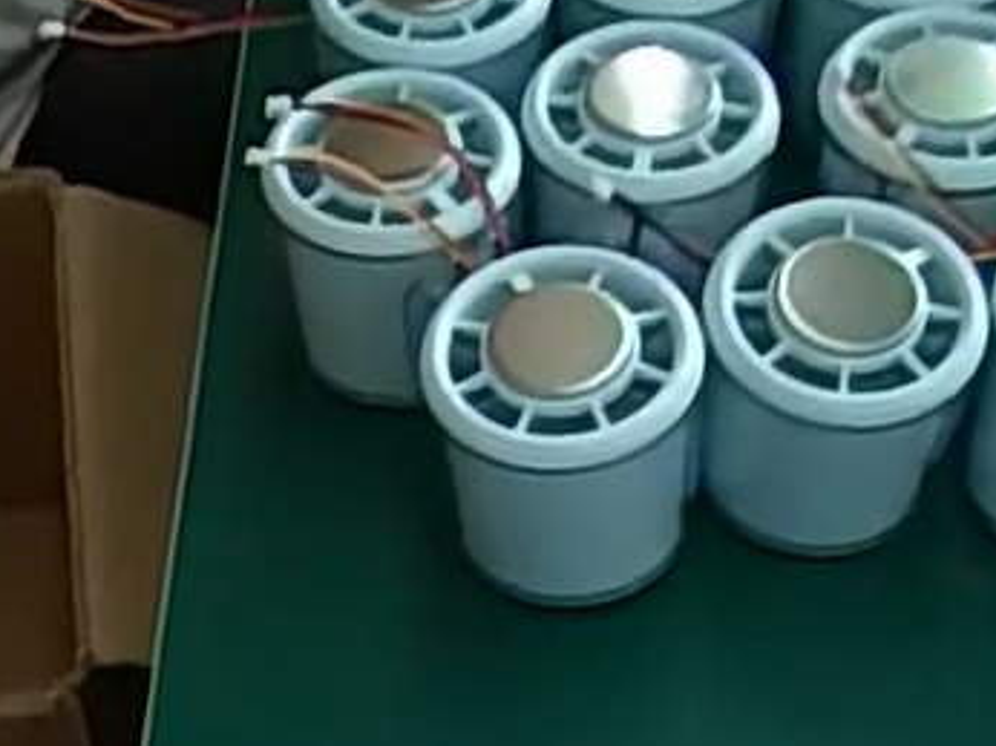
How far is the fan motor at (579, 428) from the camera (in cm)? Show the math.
Endpoints: (561, 245), (561, 607)
Real size ≈ 7.7 cm
Size in the image = 607 - 245 = 362 px
Focal length ≈ 1880 px
Depth = focal length × real size / size in the image = 1880 × 7.7 / 362 = 40.0 cm
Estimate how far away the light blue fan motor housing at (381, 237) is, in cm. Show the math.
Endpoints: (381, 68), (381, 407)
Real size ≈ 7.9 cm
Size in the image = 407 - 68 = 339 px
Depth = focal length × real size / size in the image = 1880 × 7.9 / 339 = 43.8 cm
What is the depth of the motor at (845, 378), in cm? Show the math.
Endpoints: (845, 197), (845, 555)
Real size ≈ 7.8 cm
Size in the image = 555 - 197 = 358 px
Depth = focal length × real size / size in the image = 1880 × 7.8 / 358 = 41.0 cm
